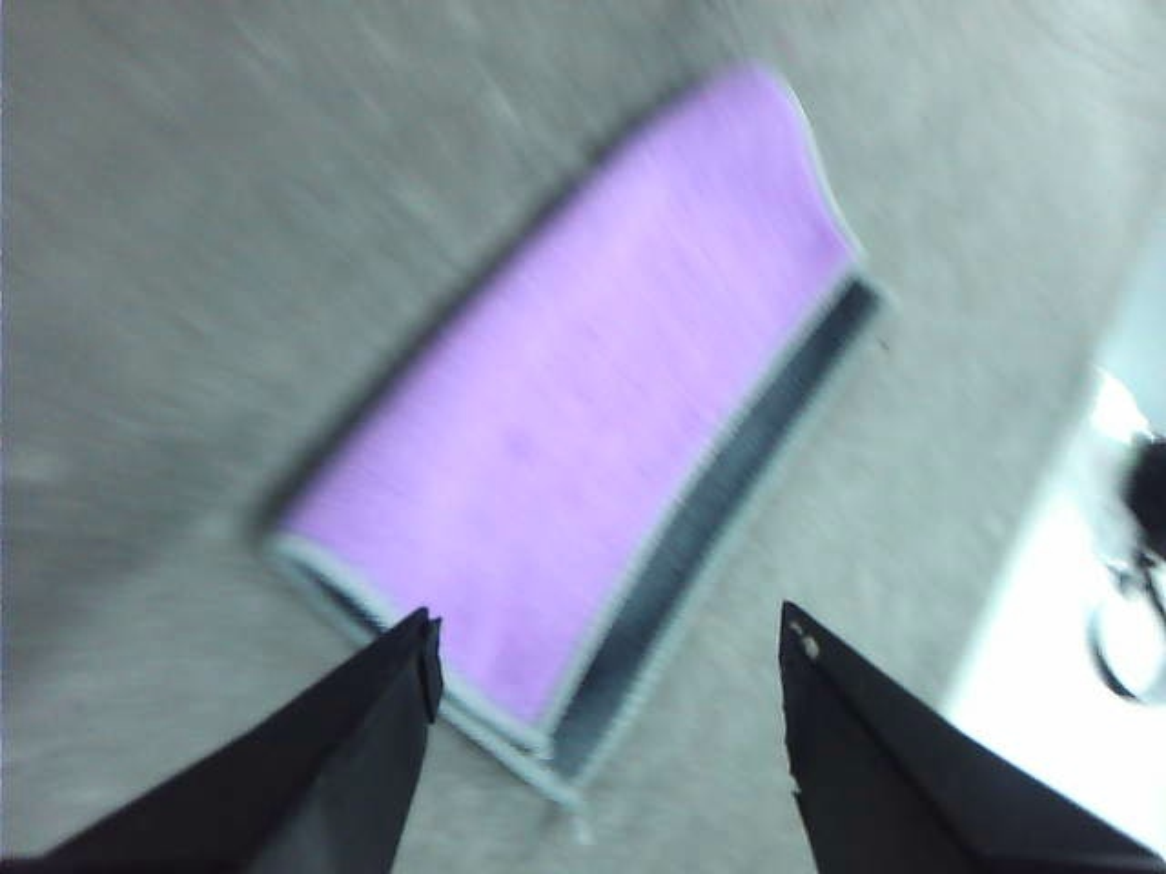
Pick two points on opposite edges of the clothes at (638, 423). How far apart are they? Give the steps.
Actual size ≈ 13.0 cm
Endpoints: (477, 282), (739, 511)
Size in the image = √((739 - 477)² + (511 - 282)²) = 348 px
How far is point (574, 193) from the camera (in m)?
0.298
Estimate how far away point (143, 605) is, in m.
0.211
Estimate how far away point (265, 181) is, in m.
0.239
